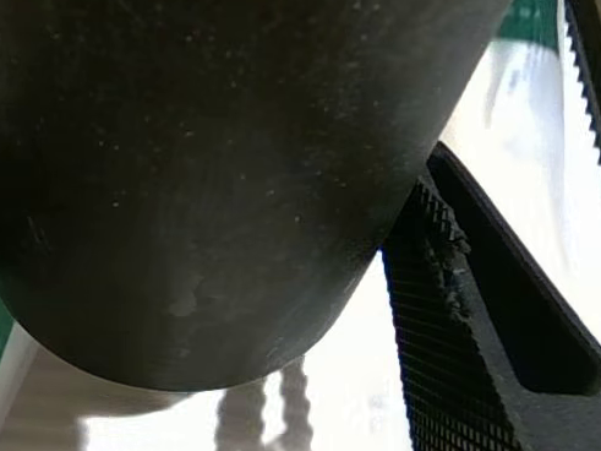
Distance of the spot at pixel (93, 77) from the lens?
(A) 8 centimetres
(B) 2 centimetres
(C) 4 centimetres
A
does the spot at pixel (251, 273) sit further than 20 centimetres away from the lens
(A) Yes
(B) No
B
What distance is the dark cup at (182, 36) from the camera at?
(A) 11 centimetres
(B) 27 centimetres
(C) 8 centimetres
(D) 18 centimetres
C
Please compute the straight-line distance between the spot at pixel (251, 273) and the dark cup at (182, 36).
5 centimetres
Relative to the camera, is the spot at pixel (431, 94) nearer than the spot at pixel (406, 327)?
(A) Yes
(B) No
A
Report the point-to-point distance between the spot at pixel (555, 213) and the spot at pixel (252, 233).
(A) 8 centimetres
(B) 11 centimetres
B
